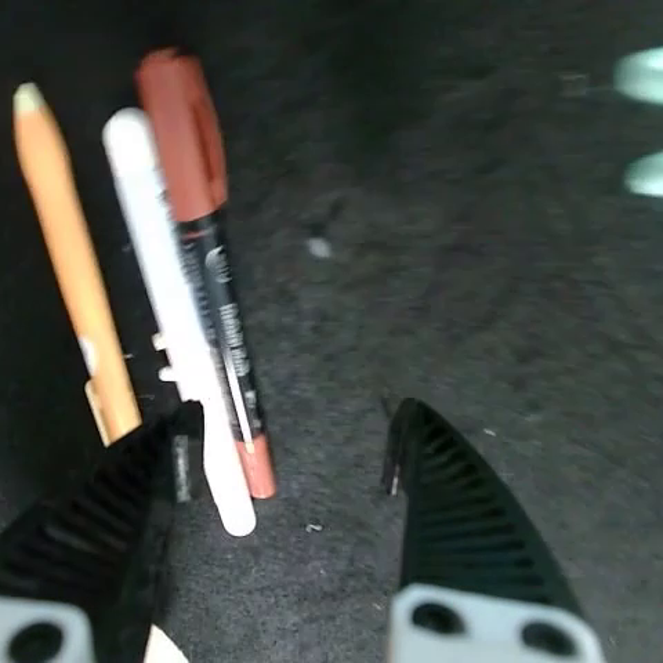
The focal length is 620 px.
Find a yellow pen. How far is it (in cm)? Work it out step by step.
Pixel: (69, 264)
Edges: (52, 268), (96, 255)
Size in the image = √((96 − 52)² + (268 − 255)²) = 46 px
Physical size ≈ 1.4 cm
Depth = focal length × physical size / size in the image = 620 × 1.4 / 46 = 18.9 cm
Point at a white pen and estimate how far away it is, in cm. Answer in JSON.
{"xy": [160, 290], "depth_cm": 19.3}
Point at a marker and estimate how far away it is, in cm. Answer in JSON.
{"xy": [202, 207], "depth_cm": 18.1}
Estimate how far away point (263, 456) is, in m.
0.22
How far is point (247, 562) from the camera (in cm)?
24.0
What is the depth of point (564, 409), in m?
0.21
